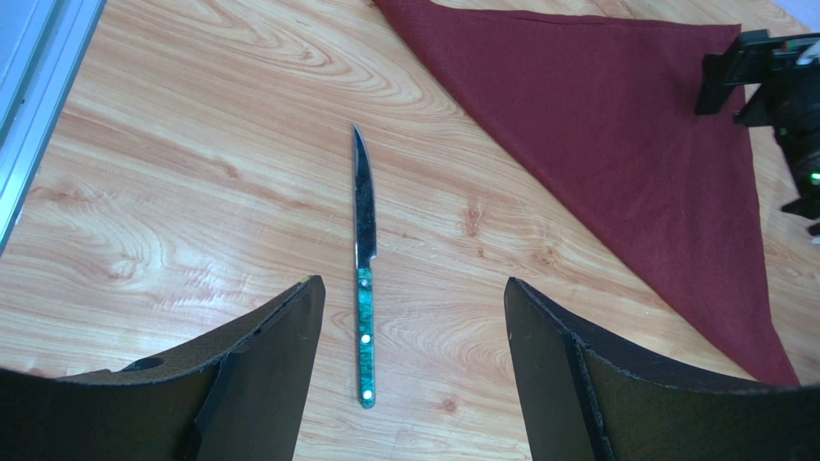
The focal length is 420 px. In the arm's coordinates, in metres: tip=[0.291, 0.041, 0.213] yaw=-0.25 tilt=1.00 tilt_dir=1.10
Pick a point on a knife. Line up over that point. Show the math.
Knife: at (363, 259)
Where the gripper would land: (332, 275)
Error right in the picture: about 0.024 m
Error up in the picture: about 0.013 m
Picture right, in the arm's axes = (cos(yaw), sin(yaw)) = (cos(-0.25), sin(-0.25)) = (0.969, -0.247)
Picture up, in the arm's axes = (-sin(yaw), cos(yaw)) = (0.247, 0.969)
Move = error right * picture right + error up * picture up = 0.024 * (0.969, -0.247) + 0.013 * (0.247, 0.969) = (0.026, 0.007) m
Goal = tip + move = (0.291, 0.041) + (0.026, 0.007) = (0.317, 0.048) m
Distance to move = sqrt(0.026^2 + 0.007^2) = 0.027 m
Lined up before the move (within 0.02 m)? 0.027 >= 0.02, so no
